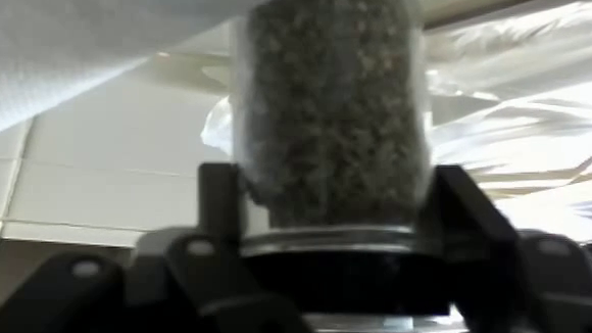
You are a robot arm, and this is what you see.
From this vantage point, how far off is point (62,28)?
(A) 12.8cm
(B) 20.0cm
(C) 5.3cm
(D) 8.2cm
(A)
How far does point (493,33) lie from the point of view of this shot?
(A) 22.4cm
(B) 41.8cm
(A)
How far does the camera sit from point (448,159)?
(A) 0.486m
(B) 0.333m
(B)
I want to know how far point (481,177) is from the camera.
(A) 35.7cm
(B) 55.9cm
(A)
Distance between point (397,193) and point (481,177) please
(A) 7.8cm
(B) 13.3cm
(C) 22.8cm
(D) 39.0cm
(C)
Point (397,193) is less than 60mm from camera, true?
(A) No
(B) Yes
(A)
